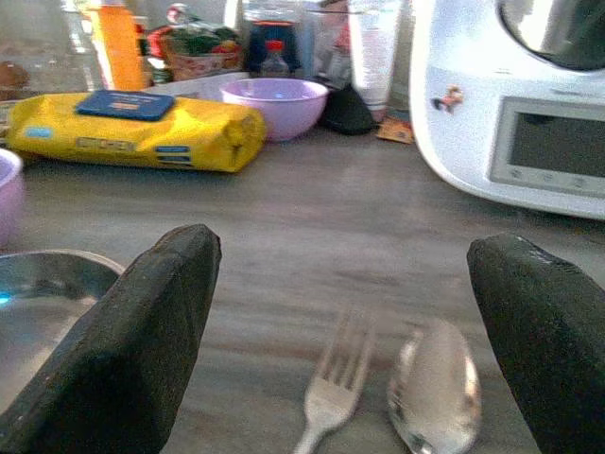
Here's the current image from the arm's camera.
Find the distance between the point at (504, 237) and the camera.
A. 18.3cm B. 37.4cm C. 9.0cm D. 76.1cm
C
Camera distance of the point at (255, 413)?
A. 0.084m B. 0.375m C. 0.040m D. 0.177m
D
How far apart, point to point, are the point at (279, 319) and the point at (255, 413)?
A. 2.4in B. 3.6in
A
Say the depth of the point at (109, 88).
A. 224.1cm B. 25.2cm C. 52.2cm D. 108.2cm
C
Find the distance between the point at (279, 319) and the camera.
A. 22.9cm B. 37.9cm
A
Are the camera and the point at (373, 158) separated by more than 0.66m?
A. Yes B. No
B
